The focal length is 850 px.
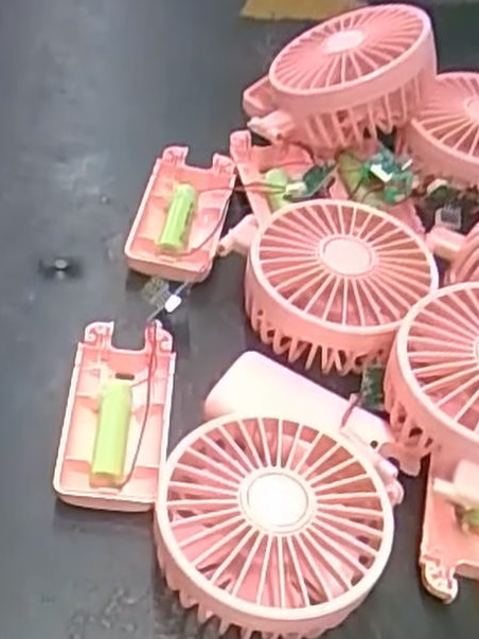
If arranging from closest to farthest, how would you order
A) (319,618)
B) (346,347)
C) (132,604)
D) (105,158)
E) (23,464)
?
(319,618) → (132,604) → (23,464) → (346,347) → (105,158)

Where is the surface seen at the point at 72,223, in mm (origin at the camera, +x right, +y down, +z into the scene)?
(-92, -52, 469)

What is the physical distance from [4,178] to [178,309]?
0.15 metres

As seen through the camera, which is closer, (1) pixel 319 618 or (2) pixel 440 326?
(1) pixel 319 618

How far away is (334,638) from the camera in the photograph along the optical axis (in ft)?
1.07

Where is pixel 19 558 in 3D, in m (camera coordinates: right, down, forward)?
(-0.089, 0.097, 0.332)

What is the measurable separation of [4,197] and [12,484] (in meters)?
0.19

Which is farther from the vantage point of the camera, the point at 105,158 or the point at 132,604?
the point at 105,158

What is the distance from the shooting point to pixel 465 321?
38.2cm

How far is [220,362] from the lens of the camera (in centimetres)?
40.0

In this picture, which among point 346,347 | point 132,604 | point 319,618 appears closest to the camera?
point 319,618

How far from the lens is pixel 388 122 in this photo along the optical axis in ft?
1.65

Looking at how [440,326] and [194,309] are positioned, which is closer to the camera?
[440,326]

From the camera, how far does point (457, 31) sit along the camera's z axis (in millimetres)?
719

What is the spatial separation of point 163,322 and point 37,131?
180 millimetres

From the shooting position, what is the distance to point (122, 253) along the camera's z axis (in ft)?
1.45

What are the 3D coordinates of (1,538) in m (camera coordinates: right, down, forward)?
(-0.097, 0.090, 0.336)

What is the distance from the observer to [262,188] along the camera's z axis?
1.618 ft

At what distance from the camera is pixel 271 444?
35.4 centimetres

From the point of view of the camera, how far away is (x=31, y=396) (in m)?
0.38

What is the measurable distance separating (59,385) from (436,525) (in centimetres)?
17.6

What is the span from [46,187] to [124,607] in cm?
25.7

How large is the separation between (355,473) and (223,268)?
5.84 inches
